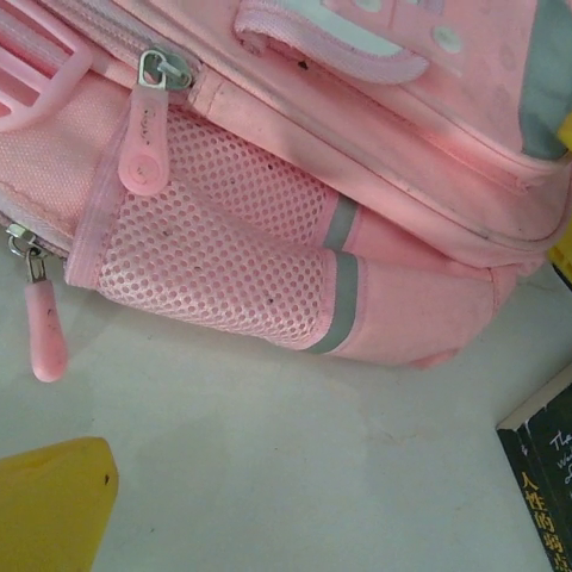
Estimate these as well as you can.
Q1. In a selfie-style mirrored version of this photo, is the zip slider seen at x=47, y=339 on the right side?
A1. yes

Q2. Were the photo reflected across its vertical midline, where would the zip slider seen at x=47, y=339 end up, left or right?
A2. right

